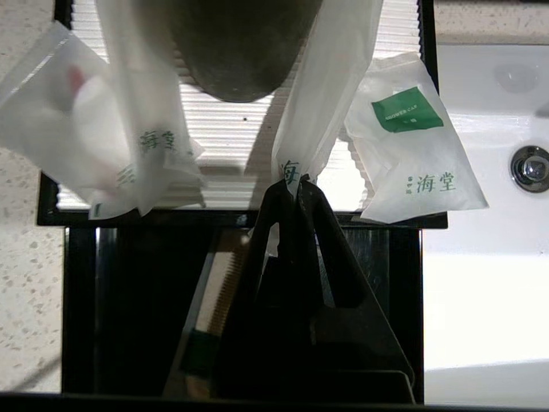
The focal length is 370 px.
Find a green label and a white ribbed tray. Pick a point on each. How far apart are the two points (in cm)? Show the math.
Green label: pixel (405, 112), depth ≈ 19.1 cm
White ribbed tray: pixel (232, 127), depth ≈ 19.8 cm
Gap across the image ≈ 9.1 cm
Depth gap = 19.8 − 19.1 = 0.7 cm
Straight-line distance = √(gap across the image² + depth gap²) = √(9.1² + 0.7²) = 9.1 cm
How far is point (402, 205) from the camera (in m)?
0.19
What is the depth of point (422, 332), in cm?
21.6
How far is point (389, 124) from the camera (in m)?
0.19
